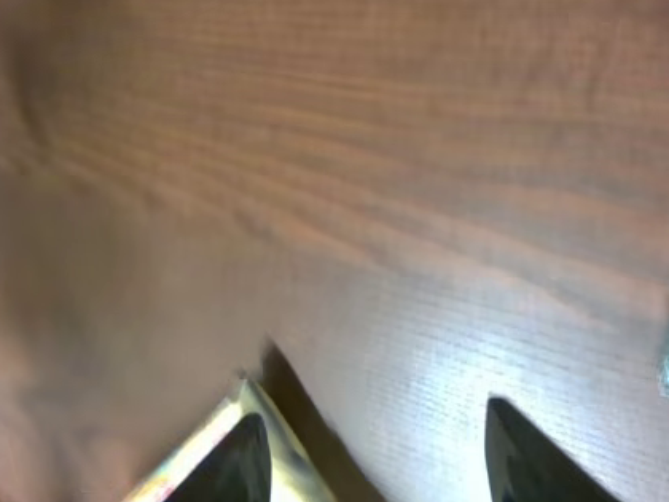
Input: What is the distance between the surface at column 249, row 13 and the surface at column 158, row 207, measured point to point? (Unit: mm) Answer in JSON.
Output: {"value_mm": 136}
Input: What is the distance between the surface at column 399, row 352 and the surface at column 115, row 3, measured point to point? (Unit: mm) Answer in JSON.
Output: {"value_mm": 278}
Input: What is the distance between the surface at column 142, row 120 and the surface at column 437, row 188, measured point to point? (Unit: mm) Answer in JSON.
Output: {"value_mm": 206}
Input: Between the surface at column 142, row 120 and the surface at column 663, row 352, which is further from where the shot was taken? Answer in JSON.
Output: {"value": "surface at column 142, row 120"}
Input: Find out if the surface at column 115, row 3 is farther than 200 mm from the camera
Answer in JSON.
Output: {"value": true}
